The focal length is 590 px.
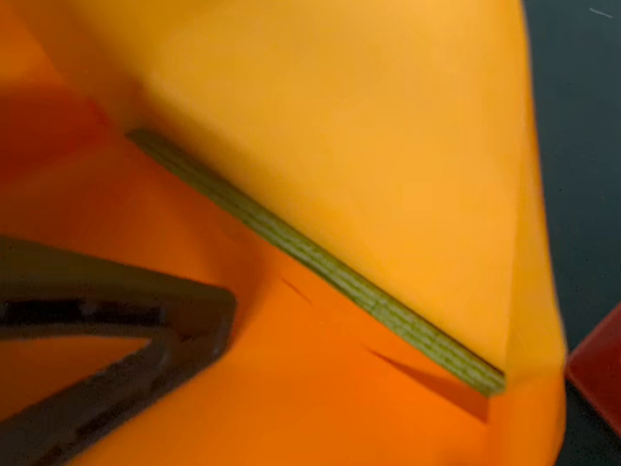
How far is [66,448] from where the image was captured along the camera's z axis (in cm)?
10.6

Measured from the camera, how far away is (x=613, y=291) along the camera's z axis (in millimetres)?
246

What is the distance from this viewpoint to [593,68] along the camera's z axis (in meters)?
0.293

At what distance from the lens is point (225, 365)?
0.148m

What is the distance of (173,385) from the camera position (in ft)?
0.400

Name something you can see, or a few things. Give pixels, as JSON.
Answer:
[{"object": "gift box", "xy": [317, 261]}]

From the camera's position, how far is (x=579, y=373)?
222 mm

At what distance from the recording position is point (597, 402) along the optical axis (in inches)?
8.69
